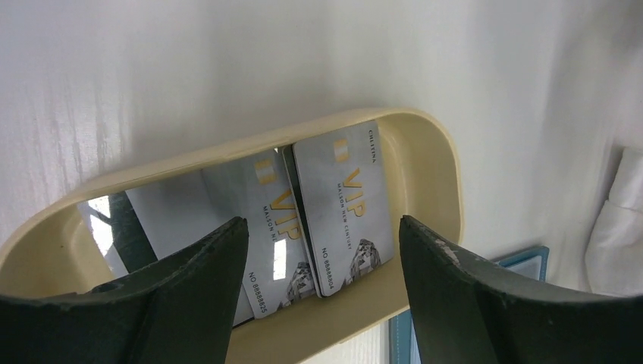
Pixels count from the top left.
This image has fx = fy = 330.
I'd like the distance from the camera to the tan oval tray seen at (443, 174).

Approx. 6.8 inches

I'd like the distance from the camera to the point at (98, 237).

Approx. 5.1 inches

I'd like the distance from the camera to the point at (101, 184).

Approx. 4.9 inches

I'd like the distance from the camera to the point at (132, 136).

Approx. 5.6 inches

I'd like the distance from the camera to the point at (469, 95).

Approx. 8.4 inches

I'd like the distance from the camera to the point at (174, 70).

Approx. 5.6 inches

